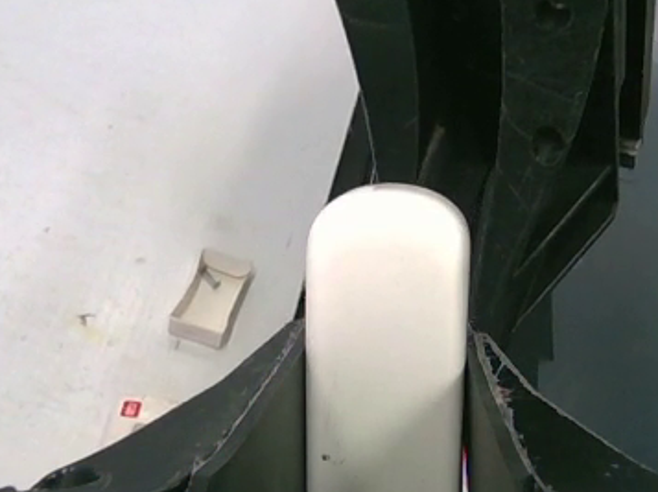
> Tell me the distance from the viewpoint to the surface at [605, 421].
Somewhere near 0.437 m.
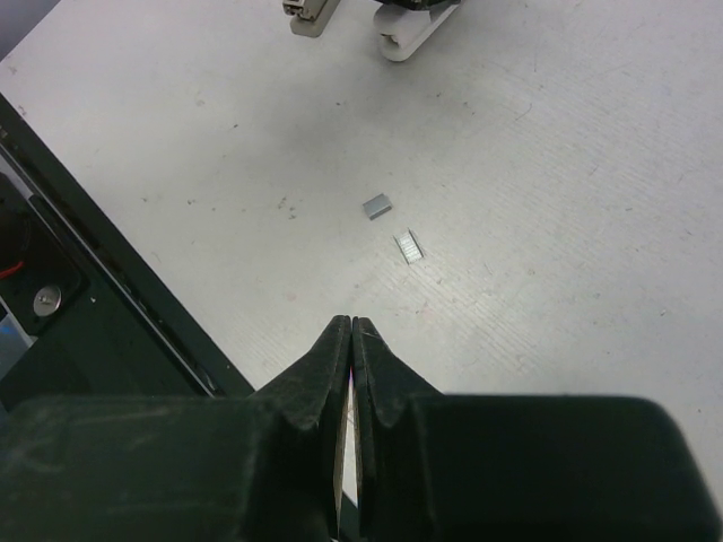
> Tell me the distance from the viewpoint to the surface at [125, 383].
Somewhere near 0.356 m.
